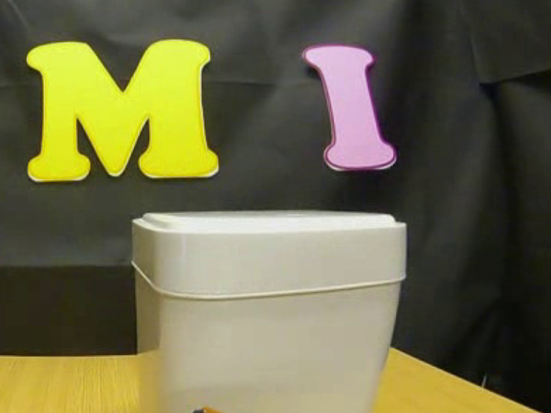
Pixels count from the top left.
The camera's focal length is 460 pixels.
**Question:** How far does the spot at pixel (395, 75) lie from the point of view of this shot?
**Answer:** It's 99.8 cm away.

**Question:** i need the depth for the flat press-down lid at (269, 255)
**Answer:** 27.6 cm.

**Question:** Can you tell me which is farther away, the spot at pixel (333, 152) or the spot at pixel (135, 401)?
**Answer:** That would be the spot at pixel (333, 152).

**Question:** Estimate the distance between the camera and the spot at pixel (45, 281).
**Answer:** The camera is 67.6 cm from the spot at pixel (45, 281).

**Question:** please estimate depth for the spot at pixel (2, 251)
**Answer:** It's 66.7 cm away.

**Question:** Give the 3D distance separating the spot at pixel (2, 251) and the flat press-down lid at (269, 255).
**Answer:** Close to 60.9 cm.

